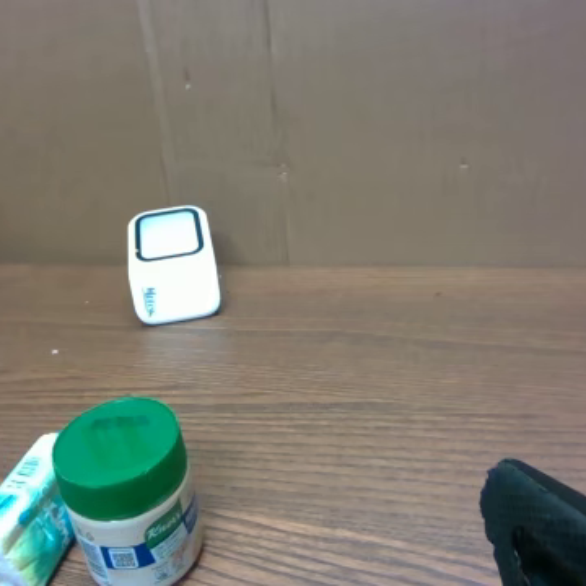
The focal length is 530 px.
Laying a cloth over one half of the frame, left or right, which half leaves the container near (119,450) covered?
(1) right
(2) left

(2)

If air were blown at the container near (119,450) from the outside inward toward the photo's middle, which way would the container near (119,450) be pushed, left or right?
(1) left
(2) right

(2)

